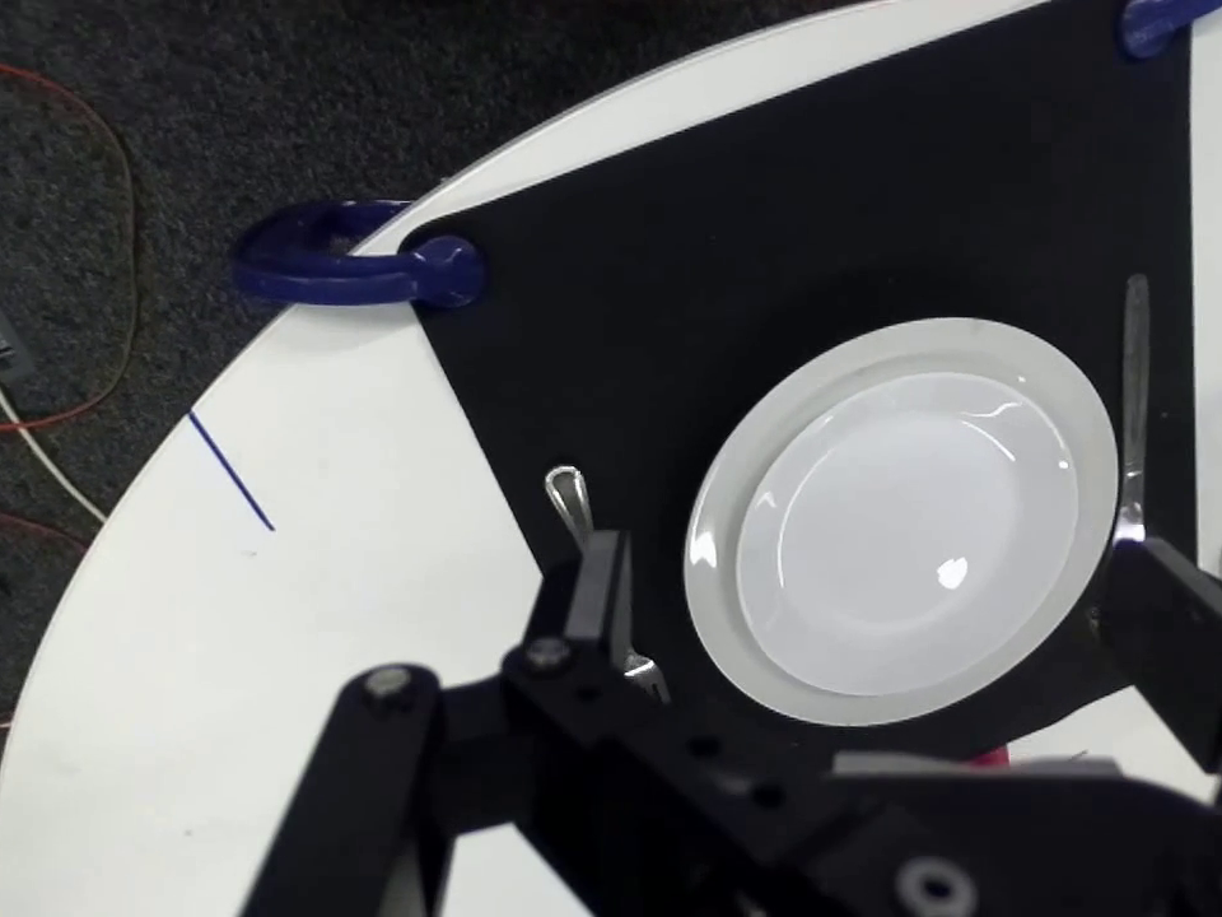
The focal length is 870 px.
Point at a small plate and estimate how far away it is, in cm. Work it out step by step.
Position in the image: (909, 534)
Edge pixels: (707, 651), (1095, 393)
Size in the image = sqrt((1095 - 707)**2 + (651 - 393)**2) = 466 px
True size ~ 23.7 cm
Depth = focal length * true size / size in the image = 870 * 23.7 / 466 = 44.2 cm
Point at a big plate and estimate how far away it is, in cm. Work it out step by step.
Position in the image: (722, 600)
Edge pixels: (706, 651), (1095, 391)
Size in the image = sqrt((1095 - 706)**2 + (651 - 391)**2) = 468 px
True size ~ 23.8 cm
Depth = focal length * true size / size in the image = 870 * 23.8 / 468 = 44.2 cm
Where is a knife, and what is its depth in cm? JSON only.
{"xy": [1137, 368], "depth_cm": 46.7}
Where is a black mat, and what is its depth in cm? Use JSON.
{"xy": [780, 229], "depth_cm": 39.3}
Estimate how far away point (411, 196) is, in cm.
107.3
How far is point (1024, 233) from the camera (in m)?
0.421
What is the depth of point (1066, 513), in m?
0.472
